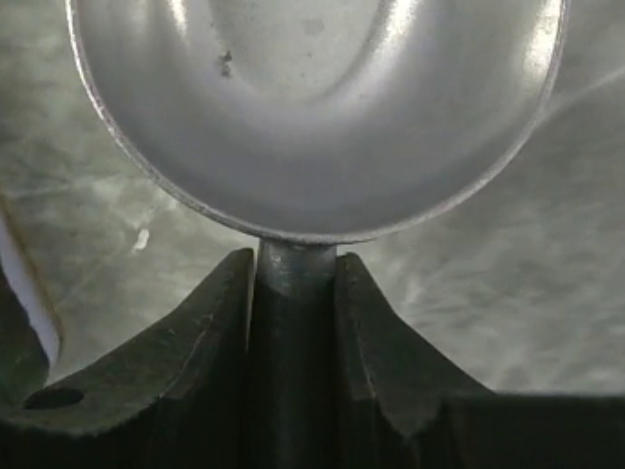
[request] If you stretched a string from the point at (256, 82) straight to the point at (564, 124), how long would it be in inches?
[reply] ~5.7 inches
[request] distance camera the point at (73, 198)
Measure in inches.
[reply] ~8.7 inches
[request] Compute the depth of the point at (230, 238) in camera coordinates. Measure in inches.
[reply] ~9.0 inches
